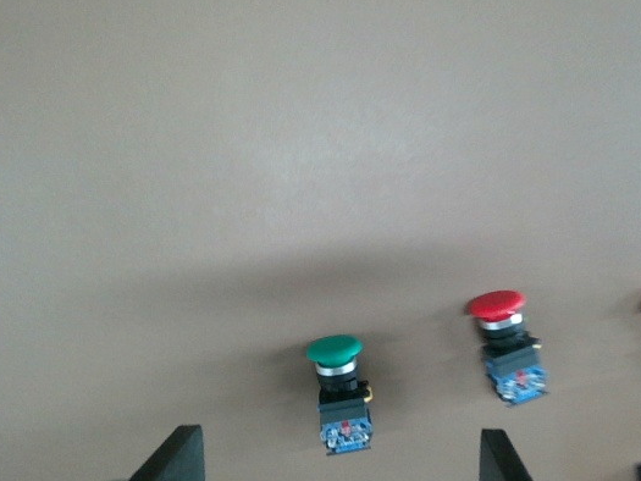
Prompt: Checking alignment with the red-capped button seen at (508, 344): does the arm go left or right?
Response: right

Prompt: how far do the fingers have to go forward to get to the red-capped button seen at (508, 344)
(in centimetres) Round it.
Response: 17cm

